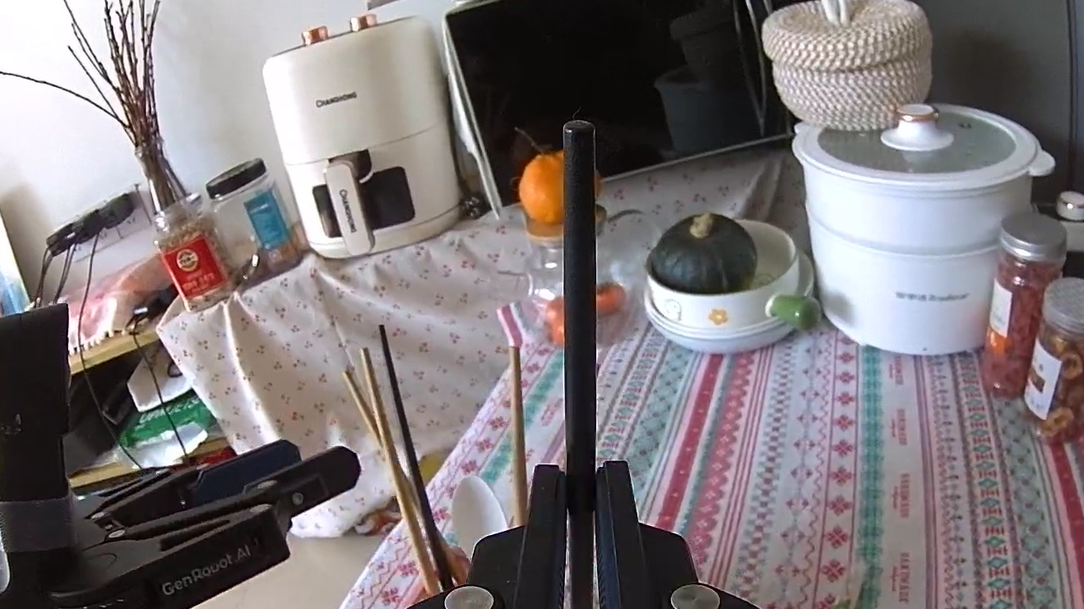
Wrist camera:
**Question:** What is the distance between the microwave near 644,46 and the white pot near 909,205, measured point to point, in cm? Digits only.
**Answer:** 38.1

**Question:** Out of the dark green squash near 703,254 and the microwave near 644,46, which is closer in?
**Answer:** dark green squash

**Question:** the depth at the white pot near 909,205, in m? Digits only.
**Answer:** 0.425

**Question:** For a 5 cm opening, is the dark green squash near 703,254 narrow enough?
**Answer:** no

